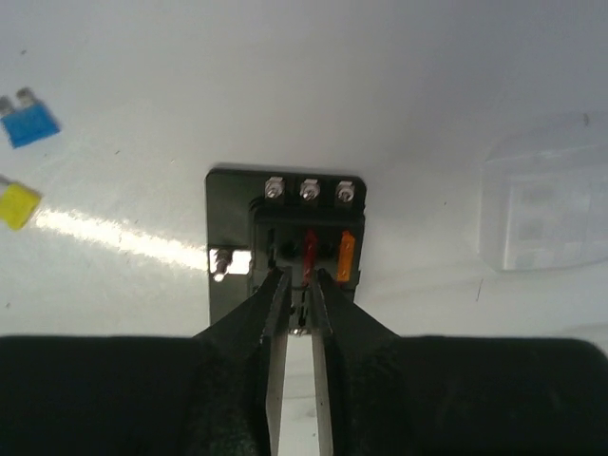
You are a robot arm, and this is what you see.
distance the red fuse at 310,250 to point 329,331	71 mm
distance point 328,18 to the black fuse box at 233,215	88 mm
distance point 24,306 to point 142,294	61 mm
